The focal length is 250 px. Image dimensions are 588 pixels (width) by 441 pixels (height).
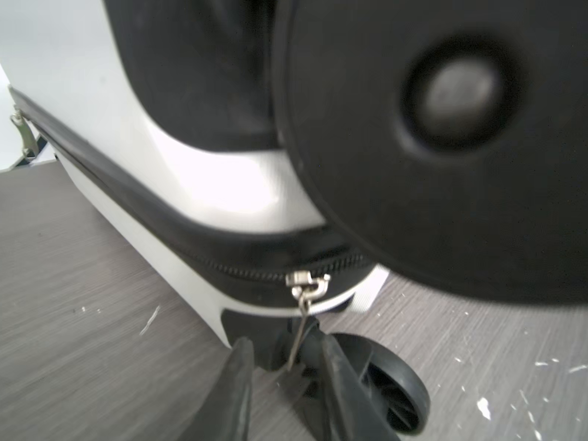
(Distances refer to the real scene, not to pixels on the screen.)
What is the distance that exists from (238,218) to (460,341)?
21.3cm

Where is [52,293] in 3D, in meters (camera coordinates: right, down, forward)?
(-0.204, 0.057, 0.202)

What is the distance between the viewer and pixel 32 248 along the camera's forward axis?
9.23 inches

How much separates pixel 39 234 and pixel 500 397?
1.389ft

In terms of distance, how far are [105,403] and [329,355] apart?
16.0cm

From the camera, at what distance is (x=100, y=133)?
0.111 meters

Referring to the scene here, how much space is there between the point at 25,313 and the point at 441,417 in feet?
1.013

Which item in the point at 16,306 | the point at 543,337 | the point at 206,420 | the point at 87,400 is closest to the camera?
the point at 206,420

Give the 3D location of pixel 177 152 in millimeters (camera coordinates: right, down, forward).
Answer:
(-37, -20, 77)

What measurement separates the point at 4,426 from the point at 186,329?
103 mm

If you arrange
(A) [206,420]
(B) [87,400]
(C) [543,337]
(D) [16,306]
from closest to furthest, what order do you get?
(A) [206,420], (B) [87,400], (D) [16,306], (C) [543,337]

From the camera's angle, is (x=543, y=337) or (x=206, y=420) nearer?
(x=206, y=420)

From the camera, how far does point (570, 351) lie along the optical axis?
20.8 centimetres

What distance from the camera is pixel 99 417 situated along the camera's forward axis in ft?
0.483

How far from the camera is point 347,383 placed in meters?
0.072

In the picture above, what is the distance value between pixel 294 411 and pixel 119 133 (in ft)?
0.570

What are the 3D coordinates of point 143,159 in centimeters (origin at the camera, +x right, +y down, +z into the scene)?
(-5.8, -2.2, 9.2)

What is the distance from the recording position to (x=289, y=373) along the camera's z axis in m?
0.176

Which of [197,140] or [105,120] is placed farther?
[105,120]

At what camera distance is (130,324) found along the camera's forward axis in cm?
19.0

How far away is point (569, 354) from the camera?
20.7 cm

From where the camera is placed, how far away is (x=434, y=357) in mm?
195

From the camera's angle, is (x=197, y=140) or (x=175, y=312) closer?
(x=197, y=140)
